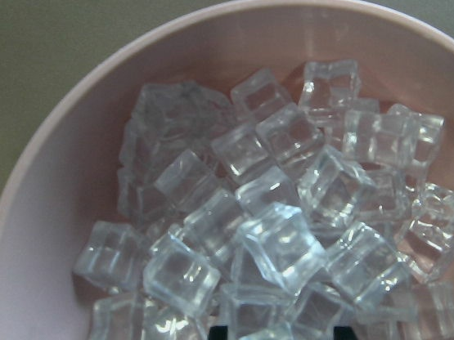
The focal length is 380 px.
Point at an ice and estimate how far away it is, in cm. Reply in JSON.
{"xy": [113, 256], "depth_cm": 16.2}
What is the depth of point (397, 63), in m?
0.146
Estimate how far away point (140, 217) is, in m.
0.170
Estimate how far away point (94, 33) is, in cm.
20.8
